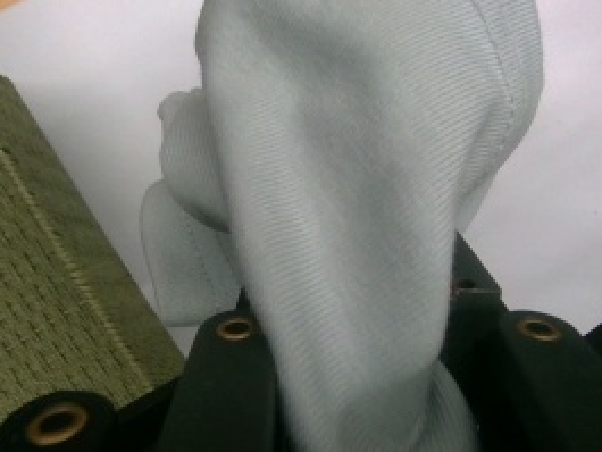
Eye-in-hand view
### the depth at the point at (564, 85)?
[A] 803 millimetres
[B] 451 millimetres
[B]

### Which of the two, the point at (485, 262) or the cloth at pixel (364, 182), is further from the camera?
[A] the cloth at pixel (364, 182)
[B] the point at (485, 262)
[B]

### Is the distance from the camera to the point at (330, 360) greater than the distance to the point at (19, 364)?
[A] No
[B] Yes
[A]

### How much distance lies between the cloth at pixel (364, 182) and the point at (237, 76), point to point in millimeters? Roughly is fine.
27 millimetres

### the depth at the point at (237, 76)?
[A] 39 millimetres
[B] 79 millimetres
[B]

